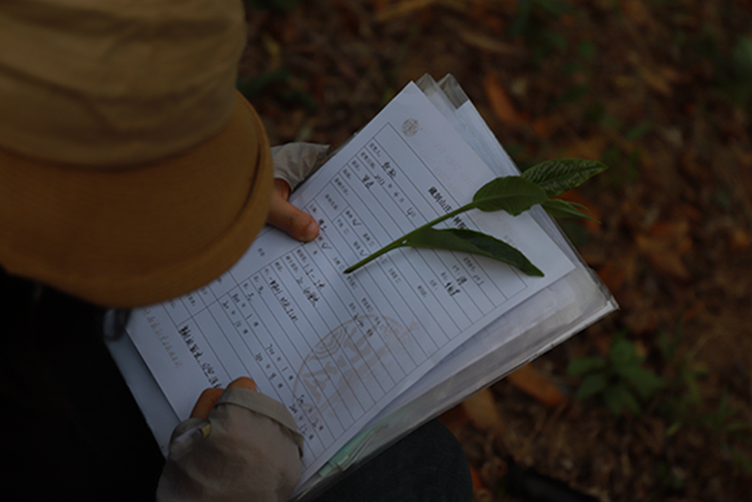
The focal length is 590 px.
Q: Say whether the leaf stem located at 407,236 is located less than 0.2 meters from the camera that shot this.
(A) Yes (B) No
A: B
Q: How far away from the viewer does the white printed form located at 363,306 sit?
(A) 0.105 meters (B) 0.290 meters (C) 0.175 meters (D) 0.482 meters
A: D
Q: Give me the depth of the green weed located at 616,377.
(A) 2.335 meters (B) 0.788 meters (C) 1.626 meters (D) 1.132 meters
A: B
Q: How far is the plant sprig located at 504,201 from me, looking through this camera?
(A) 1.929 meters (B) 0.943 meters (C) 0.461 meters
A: C
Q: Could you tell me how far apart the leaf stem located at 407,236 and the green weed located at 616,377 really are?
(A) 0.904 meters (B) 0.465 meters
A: B
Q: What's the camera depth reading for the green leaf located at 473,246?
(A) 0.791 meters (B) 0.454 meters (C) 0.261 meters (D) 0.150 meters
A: B
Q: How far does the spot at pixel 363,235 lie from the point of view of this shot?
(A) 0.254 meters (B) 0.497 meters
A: B
